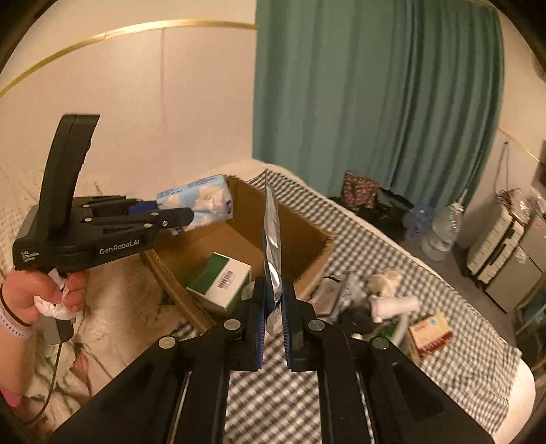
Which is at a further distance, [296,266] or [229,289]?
[296,266]

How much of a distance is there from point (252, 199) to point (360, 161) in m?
1.40

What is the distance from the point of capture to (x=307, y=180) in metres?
1.18

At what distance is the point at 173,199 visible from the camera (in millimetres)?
204

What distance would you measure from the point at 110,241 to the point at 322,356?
0.482ft

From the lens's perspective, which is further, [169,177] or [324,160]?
[324,160]

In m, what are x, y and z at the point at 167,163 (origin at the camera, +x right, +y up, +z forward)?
(-0.335, 0.209, 0.590)

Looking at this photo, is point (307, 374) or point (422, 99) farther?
point (422, 99)

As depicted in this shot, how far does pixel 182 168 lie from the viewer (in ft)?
2.08

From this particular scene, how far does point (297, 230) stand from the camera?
36.8 cm

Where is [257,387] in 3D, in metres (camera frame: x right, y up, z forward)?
(-0.024, -0.246, 0.258)

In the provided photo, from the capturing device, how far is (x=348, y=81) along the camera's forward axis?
938 mm

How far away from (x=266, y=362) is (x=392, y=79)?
1.91 meters

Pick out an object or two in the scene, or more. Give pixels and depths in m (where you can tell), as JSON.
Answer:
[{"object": "tissue pack", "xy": [205, 196], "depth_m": 0.213}, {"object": "checked blanket", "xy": [296, 404], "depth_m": 0.240}, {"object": "suitcase", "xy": [495, 246]}, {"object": "box", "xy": [307, 236], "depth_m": 0.355}, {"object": "flat teal packet", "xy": [272, 239]}]

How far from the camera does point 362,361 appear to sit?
0.07 metres

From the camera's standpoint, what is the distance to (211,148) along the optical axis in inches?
26.16

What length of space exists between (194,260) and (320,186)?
3.399ft

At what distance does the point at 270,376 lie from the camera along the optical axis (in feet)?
0.91
